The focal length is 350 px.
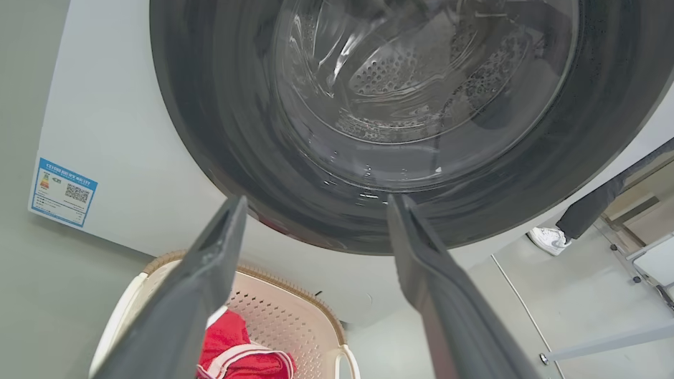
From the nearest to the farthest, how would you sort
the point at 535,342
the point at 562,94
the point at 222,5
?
the point at 222,5 < the point at 562,94 < the point at 535,342

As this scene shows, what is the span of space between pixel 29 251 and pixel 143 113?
0.995 ft

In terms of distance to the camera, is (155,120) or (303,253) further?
(303,253)

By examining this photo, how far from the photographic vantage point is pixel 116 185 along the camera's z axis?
0.437 meters

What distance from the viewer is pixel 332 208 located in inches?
17.60

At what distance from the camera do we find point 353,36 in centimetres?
36.8

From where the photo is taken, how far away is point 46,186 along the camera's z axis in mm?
436

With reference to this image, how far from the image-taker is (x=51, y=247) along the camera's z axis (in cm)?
48.6

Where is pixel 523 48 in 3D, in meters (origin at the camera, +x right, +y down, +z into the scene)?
(0.191, -0.145, 0.369)

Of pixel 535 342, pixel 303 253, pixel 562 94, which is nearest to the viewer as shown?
pixel 562 94

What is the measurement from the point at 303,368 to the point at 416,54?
1.540 feet

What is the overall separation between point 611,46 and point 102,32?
1.568 ft

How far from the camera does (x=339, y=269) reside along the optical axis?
57.0 cm

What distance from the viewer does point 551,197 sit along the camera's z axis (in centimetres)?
45.2

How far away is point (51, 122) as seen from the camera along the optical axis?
37.3 centimetres

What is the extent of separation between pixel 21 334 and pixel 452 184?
1.906 feet

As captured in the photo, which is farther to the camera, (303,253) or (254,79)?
(303,253)

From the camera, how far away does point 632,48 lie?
1.082 ft

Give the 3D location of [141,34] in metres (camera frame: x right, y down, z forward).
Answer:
(-0.181, -0.145, 0.312)

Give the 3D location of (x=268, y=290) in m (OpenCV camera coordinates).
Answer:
(-0.100, 0.149, 0.507)

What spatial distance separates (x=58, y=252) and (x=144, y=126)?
28.2 cm

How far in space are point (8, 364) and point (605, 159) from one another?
0.738 meters

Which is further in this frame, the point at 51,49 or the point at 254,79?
the point at 51,49
